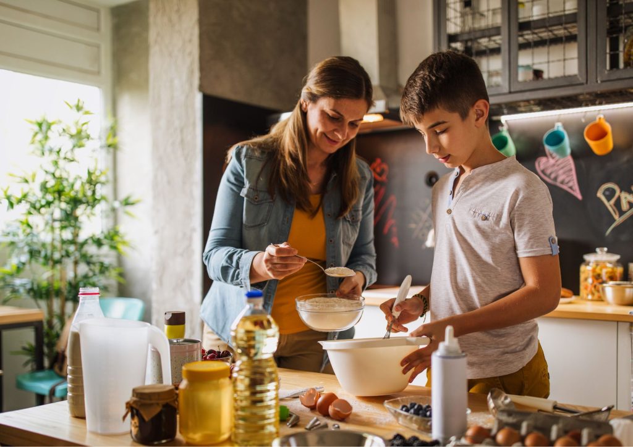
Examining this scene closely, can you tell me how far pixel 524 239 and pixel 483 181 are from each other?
20 centimetres

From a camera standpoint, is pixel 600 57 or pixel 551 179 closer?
pixel 600 57

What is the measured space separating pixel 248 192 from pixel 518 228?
2.52 feet

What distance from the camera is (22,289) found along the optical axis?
3.55 meters

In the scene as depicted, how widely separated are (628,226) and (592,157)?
0.39 meters

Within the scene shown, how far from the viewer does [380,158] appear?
360 cm

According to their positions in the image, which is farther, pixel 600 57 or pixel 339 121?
pixel 600 57

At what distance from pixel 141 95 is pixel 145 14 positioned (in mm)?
555

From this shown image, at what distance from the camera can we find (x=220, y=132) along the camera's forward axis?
3.45 m

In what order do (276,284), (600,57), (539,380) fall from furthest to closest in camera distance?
(600,57) > (276,284) > (539,380)

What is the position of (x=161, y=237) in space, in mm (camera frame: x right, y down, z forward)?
(-922, 83, 3480)

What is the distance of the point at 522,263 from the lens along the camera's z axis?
127 cm

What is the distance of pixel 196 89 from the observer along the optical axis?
10.9 ft

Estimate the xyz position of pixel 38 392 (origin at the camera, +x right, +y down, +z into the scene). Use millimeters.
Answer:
(-1428, 870, 2998)

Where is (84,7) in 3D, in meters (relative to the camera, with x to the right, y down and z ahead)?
(-1.61, -1.50, 4.06)

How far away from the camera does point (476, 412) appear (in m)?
1.12

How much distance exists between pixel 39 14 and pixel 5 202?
1.26m

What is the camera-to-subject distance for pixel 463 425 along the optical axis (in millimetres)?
935

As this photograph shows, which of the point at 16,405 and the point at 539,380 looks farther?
the point at 16,405

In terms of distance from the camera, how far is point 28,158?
3.80 meters

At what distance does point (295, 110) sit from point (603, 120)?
71.5 inches

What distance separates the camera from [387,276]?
3564 mm

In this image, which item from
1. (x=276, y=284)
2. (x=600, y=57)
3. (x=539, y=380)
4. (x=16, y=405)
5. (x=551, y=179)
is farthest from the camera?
(x=16, y=405)
